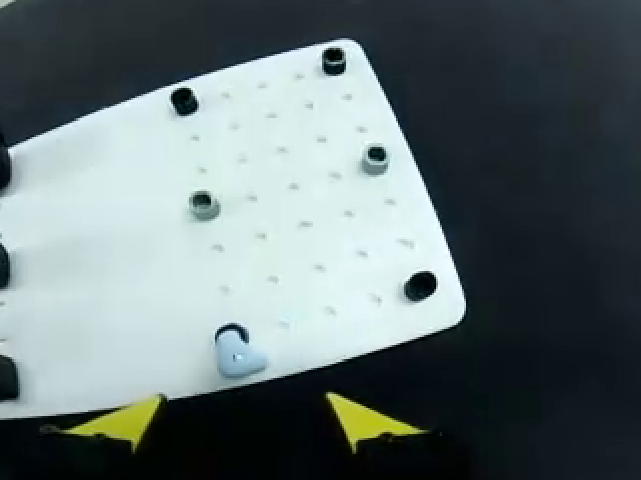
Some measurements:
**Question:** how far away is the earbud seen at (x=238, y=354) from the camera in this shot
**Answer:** About 6.2 in

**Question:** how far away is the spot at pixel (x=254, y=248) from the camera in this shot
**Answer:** About 7.3 in

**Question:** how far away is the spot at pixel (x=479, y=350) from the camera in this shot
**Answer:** About 6.9 in

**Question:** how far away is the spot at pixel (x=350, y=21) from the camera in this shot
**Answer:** About 9.1 in

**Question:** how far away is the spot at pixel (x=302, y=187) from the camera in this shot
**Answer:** About 7.6 in

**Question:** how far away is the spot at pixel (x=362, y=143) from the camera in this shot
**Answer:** About 7.9 in

